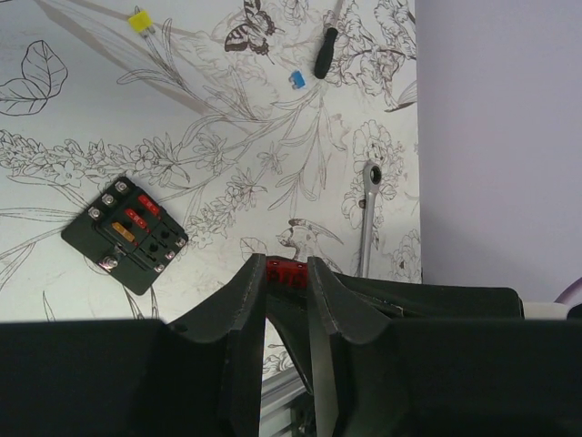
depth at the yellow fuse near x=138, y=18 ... 0.313 m.
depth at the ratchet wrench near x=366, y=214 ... 0.539 m.
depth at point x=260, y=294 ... 0.099 m.
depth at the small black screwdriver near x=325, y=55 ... 0.455 m.
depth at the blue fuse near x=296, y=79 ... 0.441 m.
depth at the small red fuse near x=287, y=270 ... 0.154 m.
